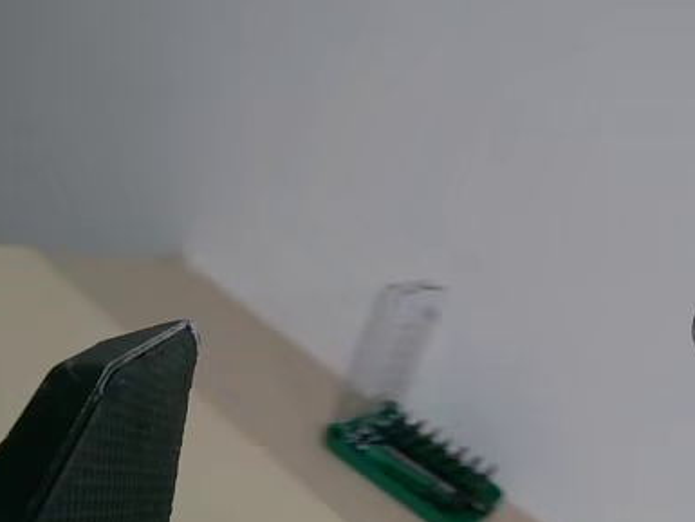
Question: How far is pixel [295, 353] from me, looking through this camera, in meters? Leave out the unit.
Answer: 0.796

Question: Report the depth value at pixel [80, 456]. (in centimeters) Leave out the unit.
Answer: 6.6

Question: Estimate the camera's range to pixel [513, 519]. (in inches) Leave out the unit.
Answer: 24.8

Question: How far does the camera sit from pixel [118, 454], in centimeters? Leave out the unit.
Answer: 7.4

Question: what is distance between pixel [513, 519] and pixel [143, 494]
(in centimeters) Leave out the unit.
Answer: 61.4

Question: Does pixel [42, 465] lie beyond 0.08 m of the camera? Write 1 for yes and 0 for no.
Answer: 0

